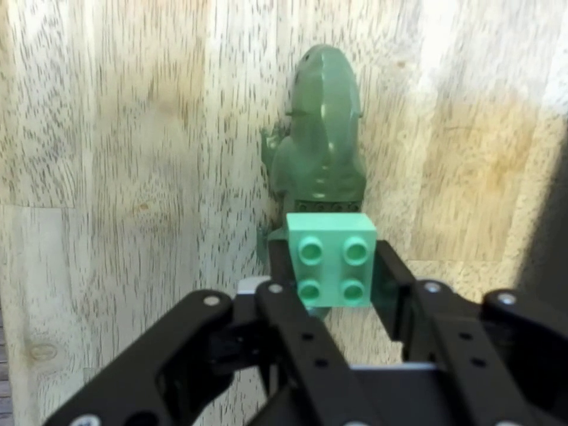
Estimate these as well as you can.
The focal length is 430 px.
Is the point at [445, 132] more in the foreground than the dinosaur toy seen at [326, 136]? True or false? -> false
What's the distance to the point at [316, 287] from the camera position? -> about 0.163m
Distance of the green building block seen at [332, 260] from the lens? -> about 0.161m
Depth of the point at [407, 399] from the viewer? -> about 0.089m
Could you tell me how far apart the point at [445, 132] and the green building block seen at [332, 260] really are? -> about 0.133m
Checking: how far is the point at [422, 332] from my camera right now? -> about 0.112m
Determine the distance from the dinosaur toy seen at [326, 136] to the point at [36, 235]. -> about 0.161m
